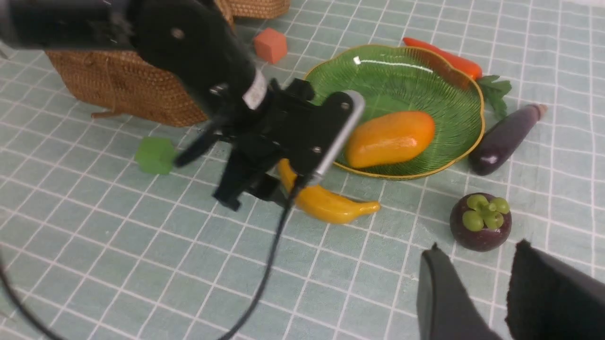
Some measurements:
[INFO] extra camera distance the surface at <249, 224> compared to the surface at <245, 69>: 7.9 inches
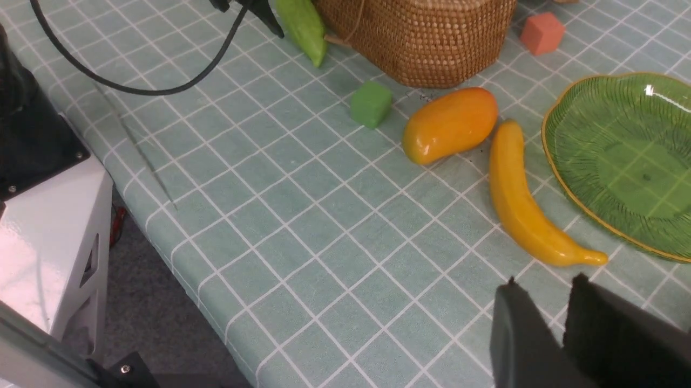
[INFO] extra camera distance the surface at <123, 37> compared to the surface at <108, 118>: 3.6 inches
